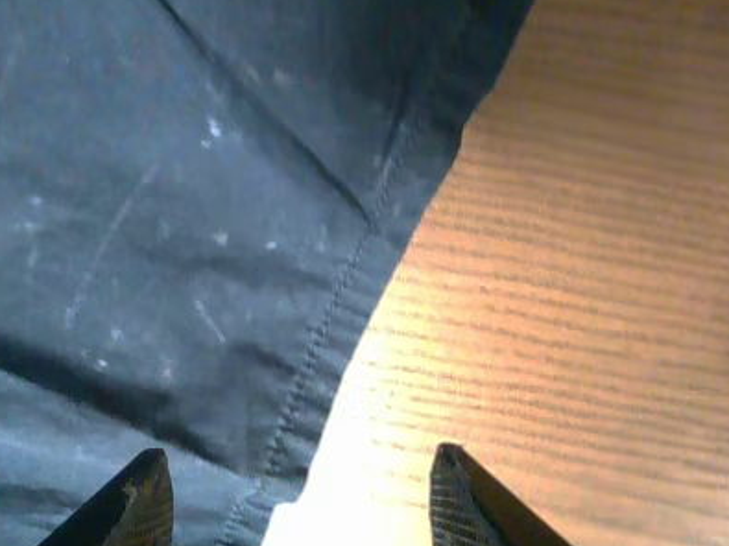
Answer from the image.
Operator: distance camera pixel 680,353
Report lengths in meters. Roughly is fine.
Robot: Roughly 0.18 meters.
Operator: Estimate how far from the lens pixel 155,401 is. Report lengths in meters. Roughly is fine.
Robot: Close to 0.17 meters.
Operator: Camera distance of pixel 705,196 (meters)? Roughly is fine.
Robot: 0.17 meters or so.
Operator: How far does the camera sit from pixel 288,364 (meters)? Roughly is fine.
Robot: 0.17 meters.
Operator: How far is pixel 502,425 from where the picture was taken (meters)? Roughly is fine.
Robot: Maybe 0.19 meters.
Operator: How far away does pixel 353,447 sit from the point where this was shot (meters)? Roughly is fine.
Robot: About 0.18 meters from the camera.
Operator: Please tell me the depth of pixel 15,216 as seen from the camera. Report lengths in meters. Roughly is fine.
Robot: Roughly 0.15 meters from the viewpoint.
